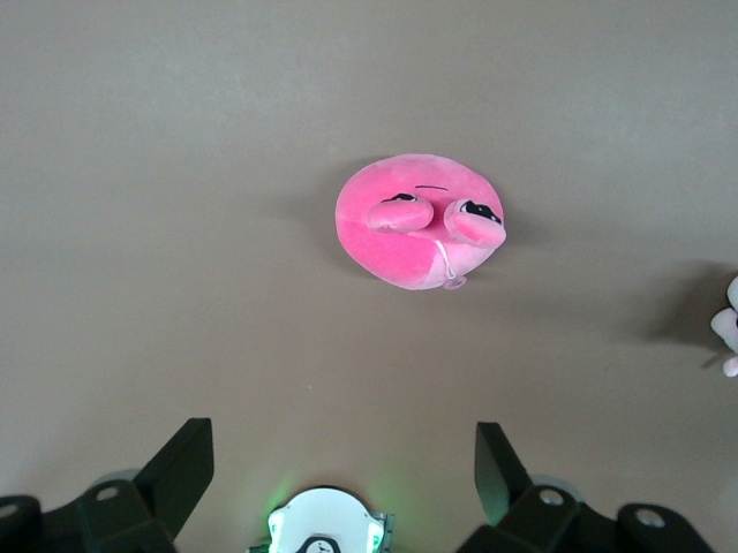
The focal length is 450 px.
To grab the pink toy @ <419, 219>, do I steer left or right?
Right
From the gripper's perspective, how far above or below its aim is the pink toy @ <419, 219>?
Up by 96 mm
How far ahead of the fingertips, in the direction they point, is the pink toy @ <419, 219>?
242 mm
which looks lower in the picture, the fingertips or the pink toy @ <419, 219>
The fingertips
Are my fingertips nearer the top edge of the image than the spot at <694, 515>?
Yes
